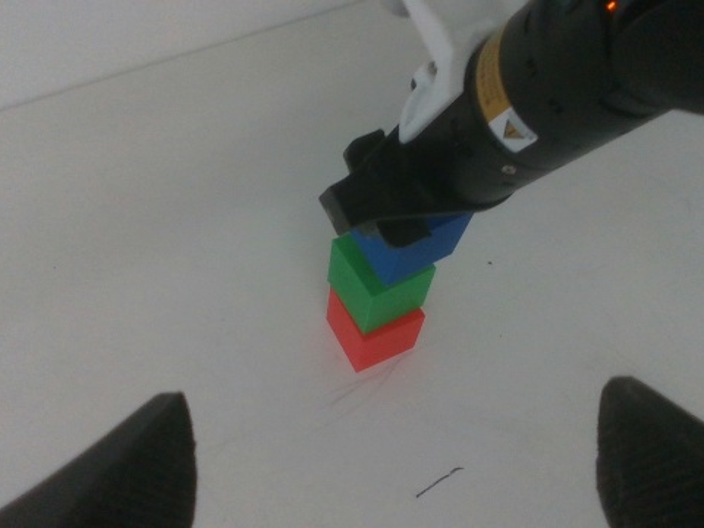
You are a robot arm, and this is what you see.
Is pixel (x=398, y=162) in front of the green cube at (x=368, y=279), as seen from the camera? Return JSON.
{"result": true}
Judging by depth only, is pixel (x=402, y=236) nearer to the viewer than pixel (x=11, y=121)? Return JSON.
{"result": true}
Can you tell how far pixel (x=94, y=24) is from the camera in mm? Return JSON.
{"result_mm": 597}
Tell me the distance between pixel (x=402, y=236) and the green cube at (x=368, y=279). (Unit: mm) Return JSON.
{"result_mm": 107}
